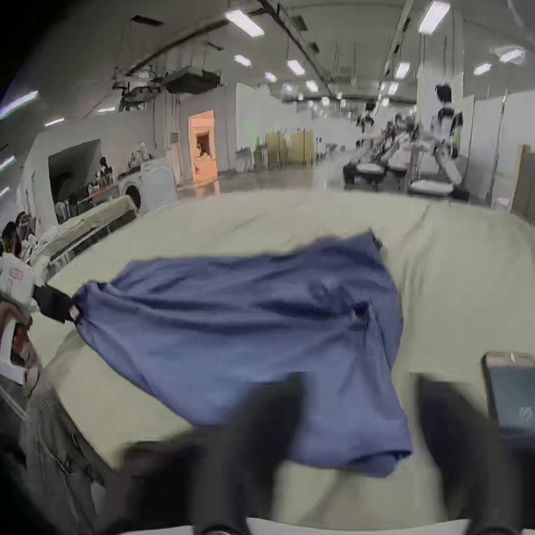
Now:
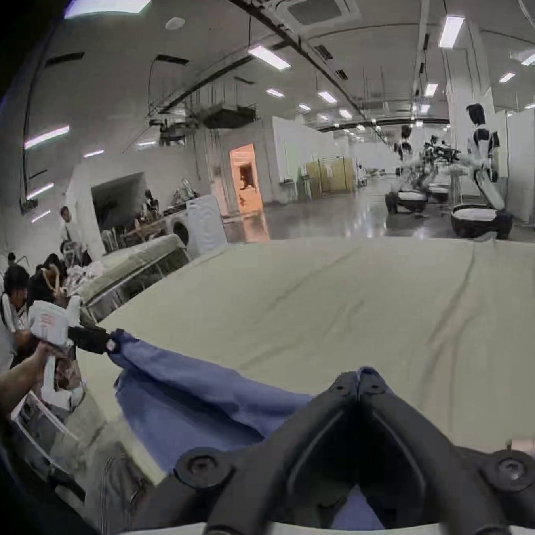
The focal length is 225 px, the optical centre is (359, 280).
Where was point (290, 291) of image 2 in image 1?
[239, 228]
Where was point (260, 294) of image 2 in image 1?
[207, 232]
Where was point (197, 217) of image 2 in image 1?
[150, 180]
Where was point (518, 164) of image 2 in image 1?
[479, 148]
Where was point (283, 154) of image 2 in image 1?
[243, 122]
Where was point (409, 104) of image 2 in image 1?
[378, 83]
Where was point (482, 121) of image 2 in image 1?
[448, 100]
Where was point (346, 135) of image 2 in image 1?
[310, 108]
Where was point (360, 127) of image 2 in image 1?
[324, 101]
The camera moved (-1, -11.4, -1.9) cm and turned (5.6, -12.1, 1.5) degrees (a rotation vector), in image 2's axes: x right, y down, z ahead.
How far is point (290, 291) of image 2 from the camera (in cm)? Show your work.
Match in image 1: (239, 228)
Lens distortion: too large to triangulate
Estimated depth ≈ 66.7 cm
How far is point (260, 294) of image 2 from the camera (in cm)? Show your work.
Match in image 1: (207, 232)
Lens distortion: too large to triangulate
Estimated depth ≈ 67.1 cm
